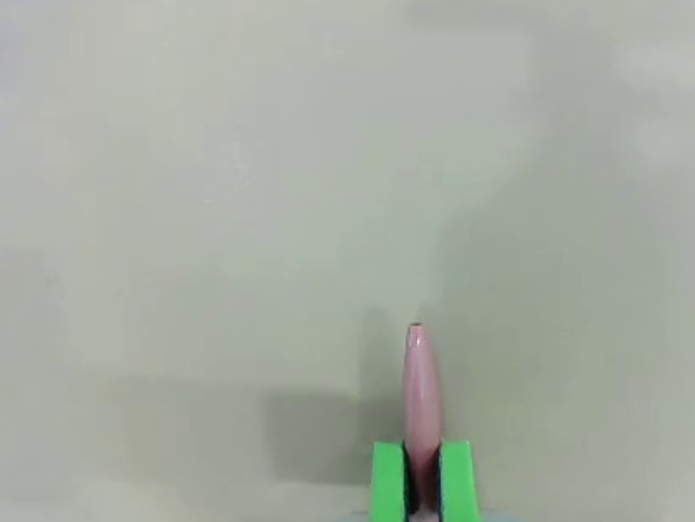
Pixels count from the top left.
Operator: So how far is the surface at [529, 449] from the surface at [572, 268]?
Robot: 5.5 centimeters
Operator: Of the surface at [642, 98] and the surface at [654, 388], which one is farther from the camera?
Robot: the surface at [654, 388]
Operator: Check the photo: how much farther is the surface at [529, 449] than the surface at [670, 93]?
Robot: 3.0 centimeters
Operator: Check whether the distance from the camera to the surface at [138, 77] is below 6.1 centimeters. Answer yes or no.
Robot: no
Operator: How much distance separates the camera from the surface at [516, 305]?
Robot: 14.9 centimeters
